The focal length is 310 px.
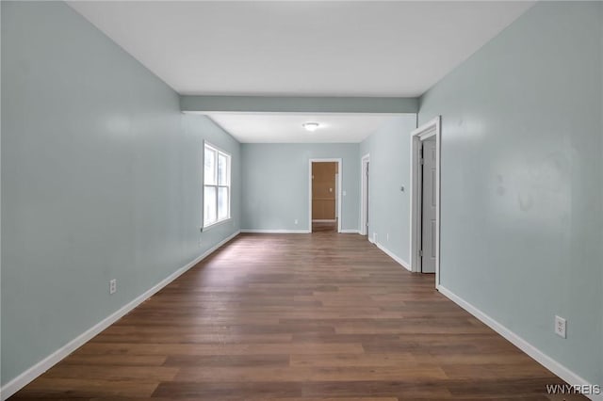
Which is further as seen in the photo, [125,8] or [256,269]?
[256,269]

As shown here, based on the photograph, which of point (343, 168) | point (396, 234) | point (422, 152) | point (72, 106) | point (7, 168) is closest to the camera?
point (7, 168)

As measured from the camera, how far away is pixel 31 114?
5.95 feet

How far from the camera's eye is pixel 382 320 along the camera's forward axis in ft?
8.95

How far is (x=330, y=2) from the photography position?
2064 mm

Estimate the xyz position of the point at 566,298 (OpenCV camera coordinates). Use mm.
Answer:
(1604, 595, 1854)

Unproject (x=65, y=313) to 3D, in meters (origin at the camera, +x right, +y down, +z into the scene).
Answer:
(-1.61, 0.78, 2.10)

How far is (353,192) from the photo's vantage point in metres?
8.40

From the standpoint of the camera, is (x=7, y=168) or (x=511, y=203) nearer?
(x=7, y=168)

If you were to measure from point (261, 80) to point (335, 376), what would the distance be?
3.02 meters

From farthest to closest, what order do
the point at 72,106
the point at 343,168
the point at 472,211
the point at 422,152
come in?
the point at 343,168 → the point at 422,152 → the point at 472,211 → the point at 72,106

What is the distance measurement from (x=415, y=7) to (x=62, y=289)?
307cm

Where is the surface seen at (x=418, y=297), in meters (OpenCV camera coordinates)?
(1.27, 1.06, 3.32)

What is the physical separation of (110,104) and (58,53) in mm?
574

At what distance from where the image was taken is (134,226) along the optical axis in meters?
2.99

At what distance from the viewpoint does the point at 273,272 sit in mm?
4305

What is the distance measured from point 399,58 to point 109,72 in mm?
2586

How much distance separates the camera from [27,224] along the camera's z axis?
5.90 ft

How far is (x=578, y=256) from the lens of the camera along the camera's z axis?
1778 millimetres

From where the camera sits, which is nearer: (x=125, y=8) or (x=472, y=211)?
(x=125, y=8)

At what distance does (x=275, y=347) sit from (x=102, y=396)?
1.07 metres

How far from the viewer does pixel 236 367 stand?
2.00 m

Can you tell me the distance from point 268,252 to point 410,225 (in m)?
2.59
